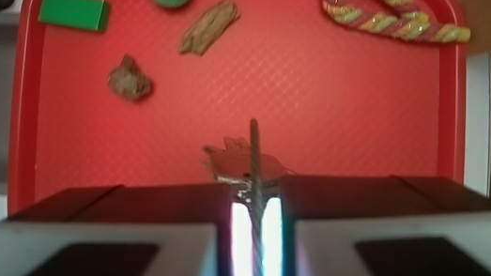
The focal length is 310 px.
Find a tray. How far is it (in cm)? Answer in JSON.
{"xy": [347, 102], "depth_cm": 28.3}
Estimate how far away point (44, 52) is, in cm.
28.7
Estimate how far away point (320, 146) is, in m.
0.28
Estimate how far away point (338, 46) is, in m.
0.29
